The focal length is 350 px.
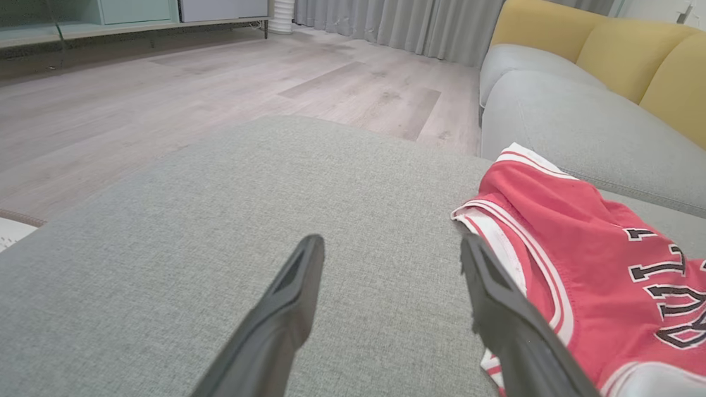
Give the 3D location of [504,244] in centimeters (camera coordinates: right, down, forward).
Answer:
(12.0, 3.6, 25.9)

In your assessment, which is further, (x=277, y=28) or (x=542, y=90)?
(x=277, y=28)

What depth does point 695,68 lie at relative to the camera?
3.412 feet

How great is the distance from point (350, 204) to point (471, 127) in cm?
164.9

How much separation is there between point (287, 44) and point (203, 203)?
2.849m

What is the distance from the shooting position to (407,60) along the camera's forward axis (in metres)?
3.101

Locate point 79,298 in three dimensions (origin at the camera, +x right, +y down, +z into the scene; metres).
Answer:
(-0.166, 0.061, 0.218)

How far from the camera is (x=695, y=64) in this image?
1048 millimetres

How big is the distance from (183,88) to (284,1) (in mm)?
1853

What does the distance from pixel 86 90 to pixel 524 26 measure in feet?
8.529

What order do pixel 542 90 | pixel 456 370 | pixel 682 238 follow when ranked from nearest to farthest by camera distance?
pixel 456 370 → pixel 682 238 → pixel 542 90

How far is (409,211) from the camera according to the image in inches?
12.20

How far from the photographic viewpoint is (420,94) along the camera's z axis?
216.0 cm

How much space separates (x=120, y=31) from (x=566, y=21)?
2660 mm

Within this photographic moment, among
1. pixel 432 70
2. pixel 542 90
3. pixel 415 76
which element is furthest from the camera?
pixel 432 70

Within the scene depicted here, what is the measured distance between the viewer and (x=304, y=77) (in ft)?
6.887

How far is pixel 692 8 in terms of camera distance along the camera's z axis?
64.35 inches

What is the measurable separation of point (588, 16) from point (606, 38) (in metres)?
0.467

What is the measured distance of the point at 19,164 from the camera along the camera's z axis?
98.2 centimetres

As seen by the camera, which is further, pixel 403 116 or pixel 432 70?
pixel 432 70

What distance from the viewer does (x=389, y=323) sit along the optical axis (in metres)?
0.211

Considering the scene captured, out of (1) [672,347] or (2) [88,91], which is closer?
(1) [672,347]

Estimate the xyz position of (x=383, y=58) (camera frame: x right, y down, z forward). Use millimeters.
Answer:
(266, -1187, 2972)
